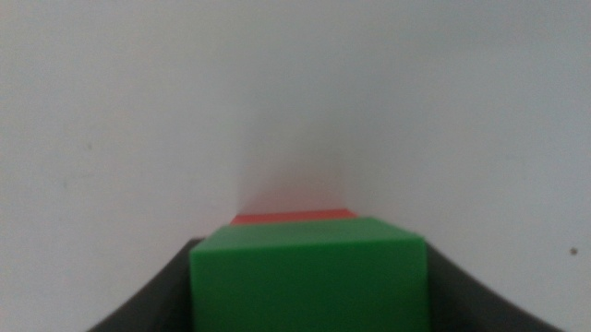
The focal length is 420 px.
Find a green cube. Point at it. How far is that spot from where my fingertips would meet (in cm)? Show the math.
Where the fingertips would meet: pixel (313, 268), depth ≈ 11.9 cm
Green cube: pixel (307, 276), depth ≈ 9.7 cm
Forward = object depth − fingertip depth = 9.7 − 11.9 = -2.2 cm
Right of the fingertips ≈ -0.2 cm
Down from the fingertips ≈ -0.4 cm
Total distance = √(forward² + right² + down²) = √((-2.2)² + (-0.2)² + (-0.4)²) = 2.2 cm
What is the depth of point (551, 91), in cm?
18.8
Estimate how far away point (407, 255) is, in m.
0.102
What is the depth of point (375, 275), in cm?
9.8
